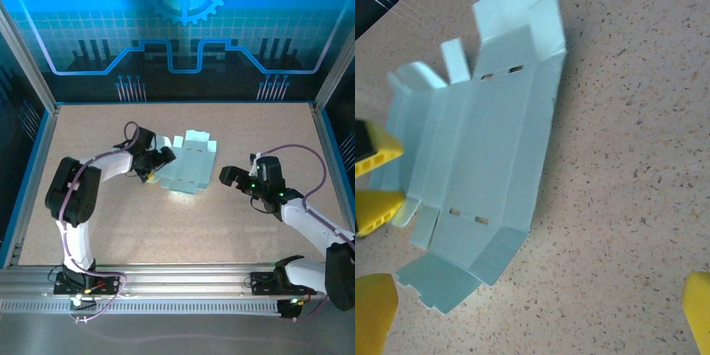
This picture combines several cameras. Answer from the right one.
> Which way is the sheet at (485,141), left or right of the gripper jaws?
left
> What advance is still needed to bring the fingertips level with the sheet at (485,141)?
around 204 mm
